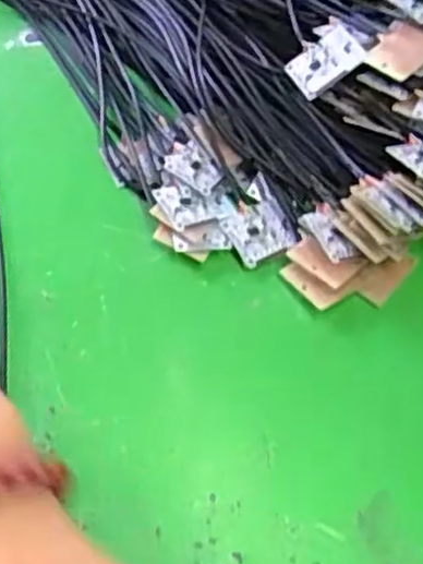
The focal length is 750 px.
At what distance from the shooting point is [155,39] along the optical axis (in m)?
0.39

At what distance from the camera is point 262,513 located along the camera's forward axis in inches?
10.98

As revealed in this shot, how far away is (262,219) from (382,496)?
0.12 meters

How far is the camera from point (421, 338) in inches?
12.69

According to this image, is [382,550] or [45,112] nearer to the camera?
[382,550]

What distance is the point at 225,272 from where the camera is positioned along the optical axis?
0.33 metres

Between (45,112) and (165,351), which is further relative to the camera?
(45,112)

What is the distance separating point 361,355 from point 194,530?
99 mm

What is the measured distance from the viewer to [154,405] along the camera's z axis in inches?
11.65

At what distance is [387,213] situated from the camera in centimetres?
32.3

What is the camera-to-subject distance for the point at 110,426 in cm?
29.0

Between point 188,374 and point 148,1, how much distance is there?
21.7 centimetres

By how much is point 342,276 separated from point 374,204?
3.3cm

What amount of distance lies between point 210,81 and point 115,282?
123 millimetres

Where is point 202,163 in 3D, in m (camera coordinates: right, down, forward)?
(-0.004, -0.055, 0.347)

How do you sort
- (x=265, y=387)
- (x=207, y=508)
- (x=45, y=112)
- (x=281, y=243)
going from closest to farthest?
(x=207, y=508) < (x=265, y=387) < (x=281, y=243) < (x=45, y=112)

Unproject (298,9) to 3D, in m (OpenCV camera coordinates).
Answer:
(0.044, -0.140, 0.386)

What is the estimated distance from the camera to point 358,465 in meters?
0.29

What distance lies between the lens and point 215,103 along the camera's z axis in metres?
0.37

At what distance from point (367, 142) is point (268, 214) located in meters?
0.06

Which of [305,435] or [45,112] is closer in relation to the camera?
[305,435]

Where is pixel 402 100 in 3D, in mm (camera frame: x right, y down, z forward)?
(84, -81, 343)

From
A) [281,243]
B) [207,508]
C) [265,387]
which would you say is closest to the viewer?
[207,508]
